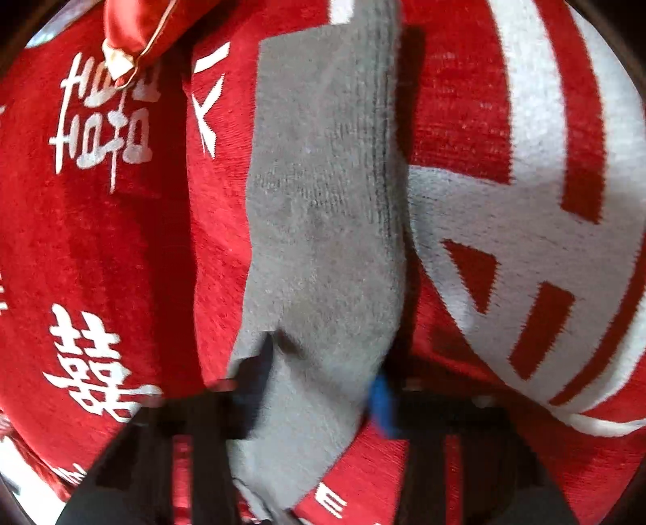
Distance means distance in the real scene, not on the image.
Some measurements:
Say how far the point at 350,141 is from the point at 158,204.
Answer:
roughly 288 mm
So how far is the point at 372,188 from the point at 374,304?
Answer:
roughly 40 mm
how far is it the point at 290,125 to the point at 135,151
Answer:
roughly 263 mm
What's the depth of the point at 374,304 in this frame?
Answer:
roughly 87 mm
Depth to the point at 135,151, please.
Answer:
roughly 217 mm
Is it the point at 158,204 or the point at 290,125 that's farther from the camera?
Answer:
the point at 158,204
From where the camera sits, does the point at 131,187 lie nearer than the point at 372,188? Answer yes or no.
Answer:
no
